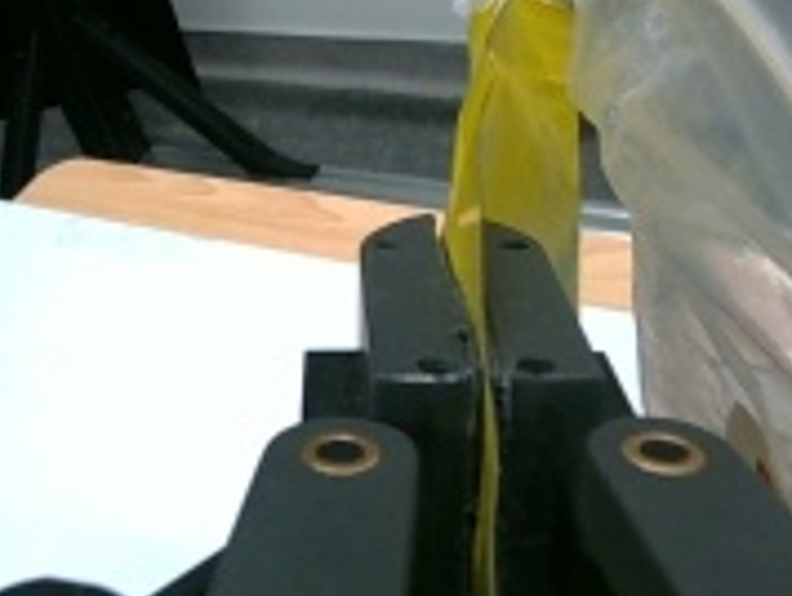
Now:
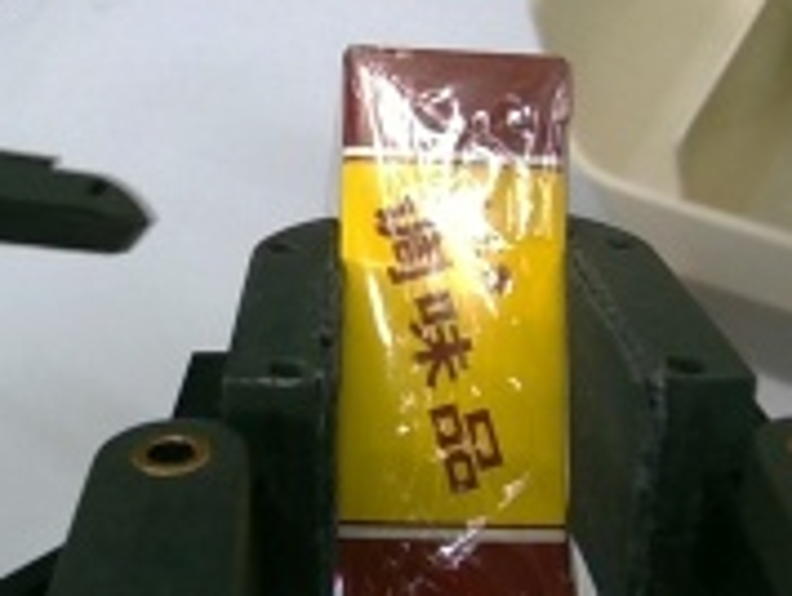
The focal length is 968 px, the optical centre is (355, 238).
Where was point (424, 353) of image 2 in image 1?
out of view
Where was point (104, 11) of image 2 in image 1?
out of view
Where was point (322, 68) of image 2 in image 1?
out of view
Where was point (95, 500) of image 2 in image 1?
on the gripper
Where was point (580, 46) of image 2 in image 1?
out of view
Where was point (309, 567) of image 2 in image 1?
on the gripper
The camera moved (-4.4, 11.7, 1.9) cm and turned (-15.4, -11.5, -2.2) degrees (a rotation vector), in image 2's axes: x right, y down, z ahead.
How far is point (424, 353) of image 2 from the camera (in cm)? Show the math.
Match in image 1: out of view, so can't triangulate
Estimated depth ≈ 9.8 cm
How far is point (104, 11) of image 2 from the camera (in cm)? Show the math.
Match in image 1: out of view, so can't triangulate
Estimated depth ≈ 43.6 cm
